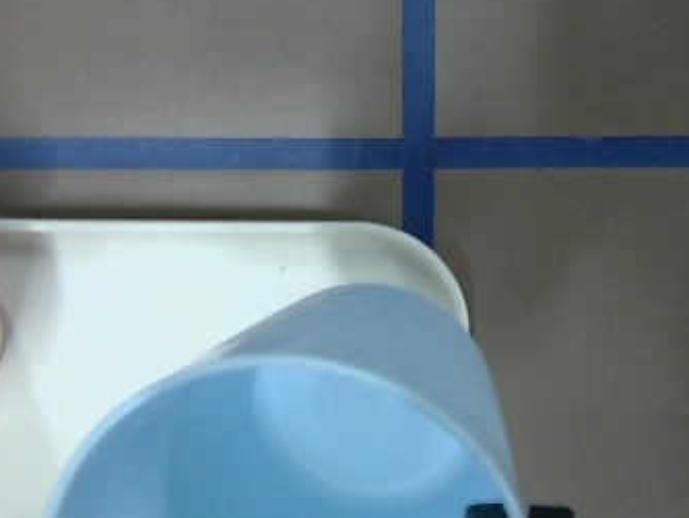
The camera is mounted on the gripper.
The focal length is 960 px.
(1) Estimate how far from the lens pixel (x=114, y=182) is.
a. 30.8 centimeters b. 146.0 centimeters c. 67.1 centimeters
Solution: a. 30.8 centimeters
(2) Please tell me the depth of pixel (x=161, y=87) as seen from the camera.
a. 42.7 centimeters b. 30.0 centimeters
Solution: b. 30.0 centimeters
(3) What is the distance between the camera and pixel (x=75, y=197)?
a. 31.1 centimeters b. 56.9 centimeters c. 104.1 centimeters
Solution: a. 31.1 centimeters
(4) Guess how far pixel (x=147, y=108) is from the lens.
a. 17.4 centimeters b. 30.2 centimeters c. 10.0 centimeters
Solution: b. 30.2 centimeters
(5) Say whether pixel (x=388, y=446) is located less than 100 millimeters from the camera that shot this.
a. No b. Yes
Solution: a. No
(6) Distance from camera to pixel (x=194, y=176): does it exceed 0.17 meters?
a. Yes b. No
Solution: a. Yes
